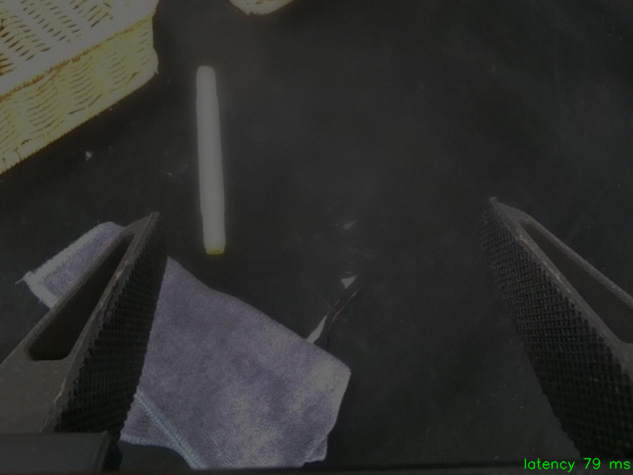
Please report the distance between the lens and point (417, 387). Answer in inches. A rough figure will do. 12
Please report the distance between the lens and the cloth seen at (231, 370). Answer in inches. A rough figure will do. 10
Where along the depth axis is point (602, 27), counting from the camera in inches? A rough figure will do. 21
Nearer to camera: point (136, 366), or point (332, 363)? point (136, 366)
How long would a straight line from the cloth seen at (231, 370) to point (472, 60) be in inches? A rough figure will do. 15
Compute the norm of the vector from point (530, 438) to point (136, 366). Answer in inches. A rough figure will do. 12
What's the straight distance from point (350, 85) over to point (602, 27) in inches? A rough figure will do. 15
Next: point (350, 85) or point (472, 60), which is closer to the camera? point (350, 85)
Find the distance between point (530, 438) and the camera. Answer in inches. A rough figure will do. 12
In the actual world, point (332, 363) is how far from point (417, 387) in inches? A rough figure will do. 3
